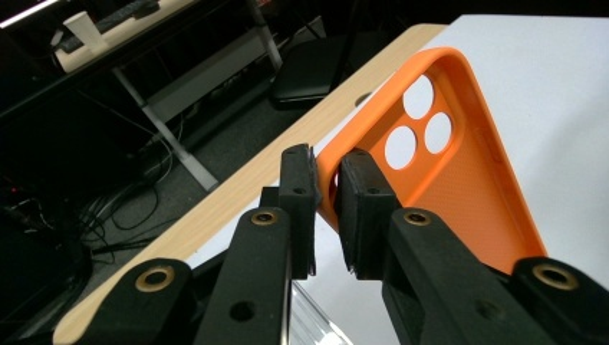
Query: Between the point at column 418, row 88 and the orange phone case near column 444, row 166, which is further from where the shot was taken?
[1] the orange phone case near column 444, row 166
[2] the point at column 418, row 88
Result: [2] the point at column 418, row 88
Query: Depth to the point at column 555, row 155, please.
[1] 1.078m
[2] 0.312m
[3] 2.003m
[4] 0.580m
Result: [2] 0.312m
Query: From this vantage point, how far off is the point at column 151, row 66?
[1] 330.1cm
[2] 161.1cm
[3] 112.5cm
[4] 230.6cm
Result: [2] 161.1cm
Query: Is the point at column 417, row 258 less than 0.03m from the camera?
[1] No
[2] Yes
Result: [1] No
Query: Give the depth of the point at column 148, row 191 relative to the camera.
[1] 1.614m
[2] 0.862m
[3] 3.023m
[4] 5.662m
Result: [1] 1.614m
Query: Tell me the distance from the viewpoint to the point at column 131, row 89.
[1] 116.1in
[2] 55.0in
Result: [2] 55.0in
